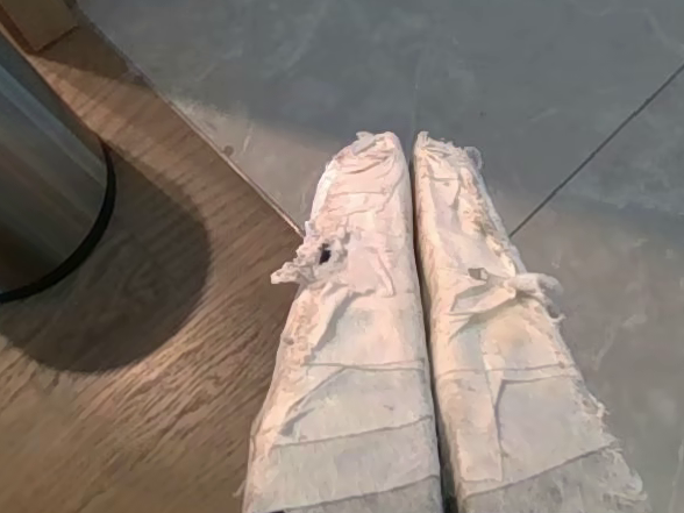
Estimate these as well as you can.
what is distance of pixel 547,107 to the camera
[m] 0.823 m.
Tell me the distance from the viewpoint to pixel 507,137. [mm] About 814 mm.
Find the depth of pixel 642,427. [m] About 0.698 m from the camera.
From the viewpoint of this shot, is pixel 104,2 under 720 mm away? No.
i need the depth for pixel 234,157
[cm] Approximately 83.3 cm.
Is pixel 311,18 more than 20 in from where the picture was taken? Yes.
